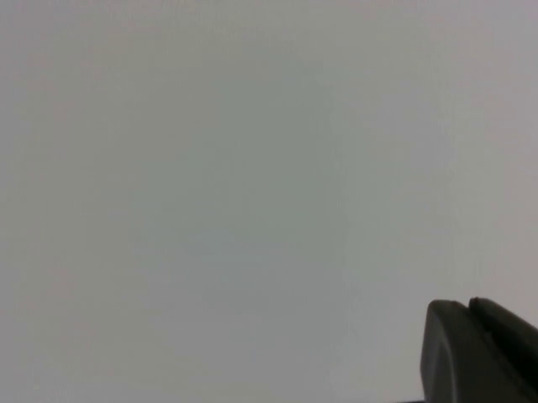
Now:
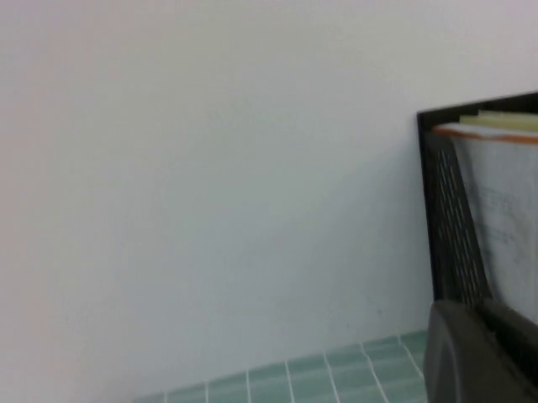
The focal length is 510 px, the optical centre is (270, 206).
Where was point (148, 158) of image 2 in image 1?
out of view
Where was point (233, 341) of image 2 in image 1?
out of view
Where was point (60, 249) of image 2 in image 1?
out of view
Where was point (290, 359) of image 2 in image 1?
out of view
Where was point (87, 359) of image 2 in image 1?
out of view
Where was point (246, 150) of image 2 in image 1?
out of view
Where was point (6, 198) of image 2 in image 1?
out of view
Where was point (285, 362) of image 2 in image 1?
out of view
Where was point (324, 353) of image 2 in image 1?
out of view
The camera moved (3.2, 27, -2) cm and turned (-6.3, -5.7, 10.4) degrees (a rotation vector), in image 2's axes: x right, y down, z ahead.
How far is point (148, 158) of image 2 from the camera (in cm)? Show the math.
Match in image 1: out of view, so can't triangulate
Estimated depth ~ 53.9 cm
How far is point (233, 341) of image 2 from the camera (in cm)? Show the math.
Match in image 1: out of view, so can't triangulate
Estimated depth ~ 61.0 cm
